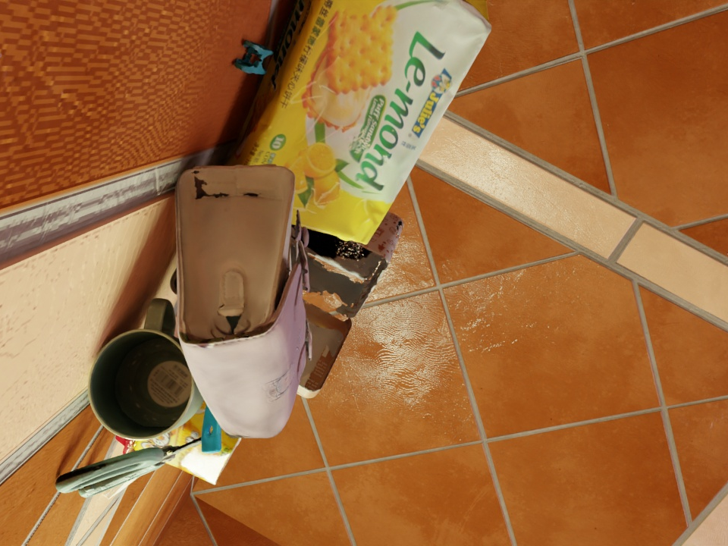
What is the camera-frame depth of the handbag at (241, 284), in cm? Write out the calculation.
Edge pixels: (236, 165), (243, 437)
Actual span parallel to the image plane ≈ 21.1 cm
Span in the image = √((243 − 236)² + (437 − 165)²) = 272 px
Focal length ≈ 700 px
Distance = focal length × actual span ÷ span in the image = 700 × 21.1 ÷ 272 = 54.3 cm
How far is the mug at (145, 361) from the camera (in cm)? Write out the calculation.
Edge pixels: (151, 302), (188, 420)
Actual span parallel to the image plane ≈ 10.3 cm
Span in the image = √((188 − 151)² + (420 − 302)²) = 124 px
Distance = focal length × actual span ÷ span in the image = 700 × 10.3 ÷ 124 = 58.1 cm
